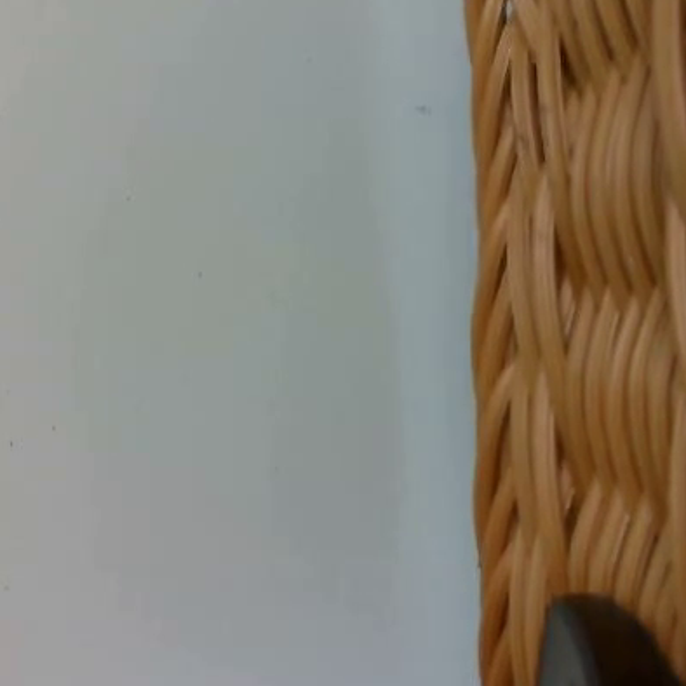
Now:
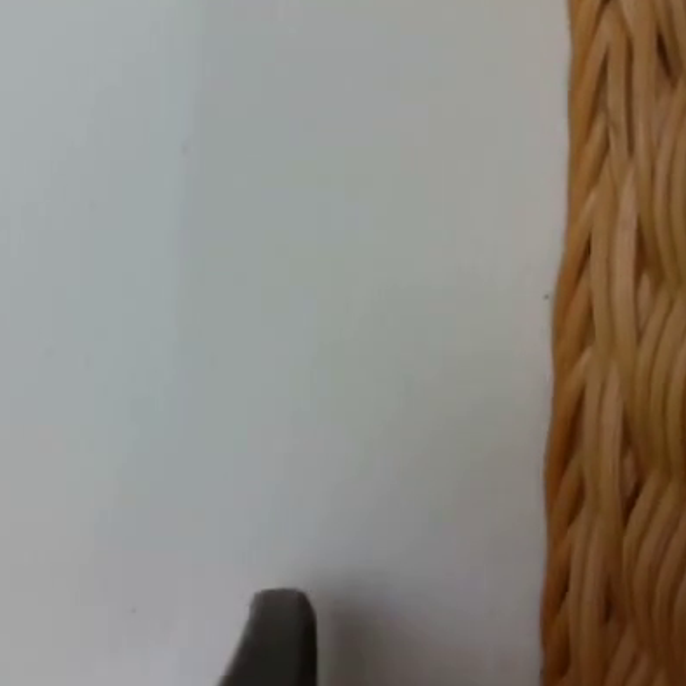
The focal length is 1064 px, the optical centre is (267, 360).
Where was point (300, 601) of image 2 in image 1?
on the gripper
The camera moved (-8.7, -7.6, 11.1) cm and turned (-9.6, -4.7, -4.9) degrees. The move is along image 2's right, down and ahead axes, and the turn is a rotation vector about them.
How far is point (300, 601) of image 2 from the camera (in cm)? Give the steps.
In image 1: it moves with the camera, so can't triangulate
Depth by eye ≈ 11.4 cm
